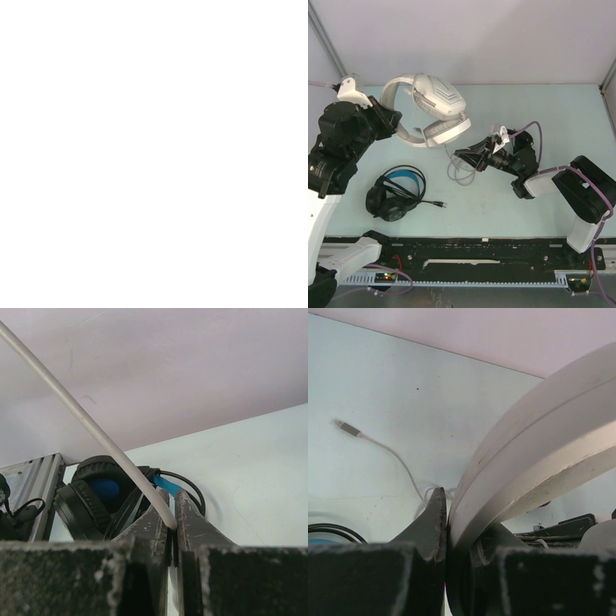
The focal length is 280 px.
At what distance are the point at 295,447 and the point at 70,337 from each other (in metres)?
0.51

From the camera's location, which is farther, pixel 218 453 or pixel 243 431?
pixel 243 431

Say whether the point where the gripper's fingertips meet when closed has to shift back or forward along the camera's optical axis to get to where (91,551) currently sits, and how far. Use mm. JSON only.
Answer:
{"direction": "back", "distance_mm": 114}

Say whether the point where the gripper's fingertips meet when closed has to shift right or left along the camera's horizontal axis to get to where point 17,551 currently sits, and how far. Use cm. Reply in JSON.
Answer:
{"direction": "left", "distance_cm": 2.7}

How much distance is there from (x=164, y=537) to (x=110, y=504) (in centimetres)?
38.4

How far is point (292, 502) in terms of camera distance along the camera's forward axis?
1.321 ft

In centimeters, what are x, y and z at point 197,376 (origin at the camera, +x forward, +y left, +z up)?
(66.8, -10.8, 20.9)

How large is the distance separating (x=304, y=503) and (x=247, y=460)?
144 millimetres

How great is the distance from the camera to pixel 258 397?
713 mm

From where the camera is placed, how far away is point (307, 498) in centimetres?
40.2

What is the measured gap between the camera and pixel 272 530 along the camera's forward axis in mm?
370

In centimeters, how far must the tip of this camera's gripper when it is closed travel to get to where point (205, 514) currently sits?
28.6

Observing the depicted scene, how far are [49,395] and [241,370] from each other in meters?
0.46

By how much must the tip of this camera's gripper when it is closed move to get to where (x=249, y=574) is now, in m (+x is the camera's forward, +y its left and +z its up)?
(-0.118, -0.001, 0.005)

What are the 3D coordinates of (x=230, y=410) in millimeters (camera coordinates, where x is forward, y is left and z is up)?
(722, -203, 137)

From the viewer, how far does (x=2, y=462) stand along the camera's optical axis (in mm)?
719

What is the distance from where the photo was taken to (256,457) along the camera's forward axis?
51.9 centimetres

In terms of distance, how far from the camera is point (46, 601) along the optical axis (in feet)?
0.10

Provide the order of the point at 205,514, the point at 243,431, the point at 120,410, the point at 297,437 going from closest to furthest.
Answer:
1. the point at 205,514
2. the point at 297,437
3. the point at 243,431
4. the point at 120,410

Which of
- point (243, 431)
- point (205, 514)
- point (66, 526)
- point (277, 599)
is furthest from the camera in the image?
point (243, 431)

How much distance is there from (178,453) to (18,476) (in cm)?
38.0

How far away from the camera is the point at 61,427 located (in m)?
0.69

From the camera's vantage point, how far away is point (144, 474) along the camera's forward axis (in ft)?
1.48

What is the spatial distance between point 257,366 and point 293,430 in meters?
0.21

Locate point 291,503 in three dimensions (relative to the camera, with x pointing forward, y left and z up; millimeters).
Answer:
(400, -206, -63)

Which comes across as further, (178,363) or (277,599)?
(178,363)

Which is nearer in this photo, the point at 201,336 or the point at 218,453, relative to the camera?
the point at 218,453
